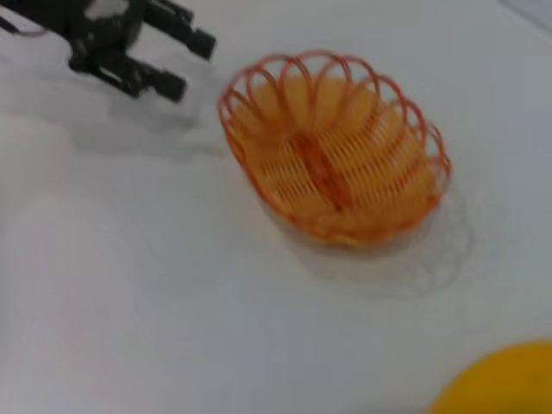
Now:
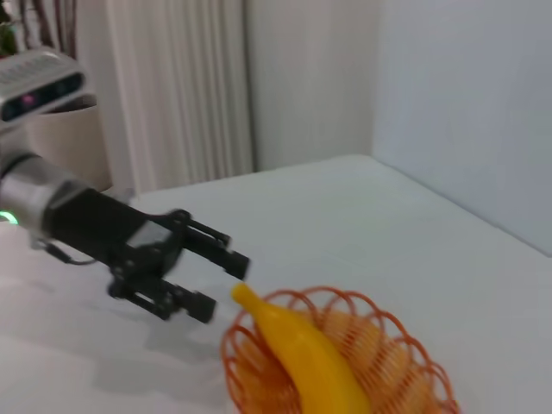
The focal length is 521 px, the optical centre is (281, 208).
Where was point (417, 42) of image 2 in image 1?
out of view
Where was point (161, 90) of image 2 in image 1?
out of view
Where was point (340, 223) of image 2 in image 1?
out of view
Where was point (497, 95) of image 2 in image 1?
out of view
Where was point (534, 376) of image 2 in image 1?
[512, 135]
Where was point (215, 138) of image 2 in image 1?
out of view
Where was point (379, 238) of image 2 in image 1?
[365, 1]
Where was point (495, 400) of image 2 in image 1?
[475, 157]
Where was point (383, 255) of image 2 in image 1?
[370, 20]
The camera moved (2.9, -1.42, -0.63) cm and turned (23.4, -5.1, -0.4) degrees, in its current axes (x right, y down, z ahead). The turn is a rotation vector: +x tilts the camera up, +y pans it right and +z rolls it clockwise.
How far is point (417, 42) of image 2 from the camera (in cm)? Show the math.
Match in image 1: out of view, so can't triangulate
Depth by eye ≈ 65.3 cm
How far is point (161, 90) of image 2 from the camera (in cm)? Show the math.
Match in image 1: out of view, so can't triangulate
Depth by eye ≈ 165.3 cm
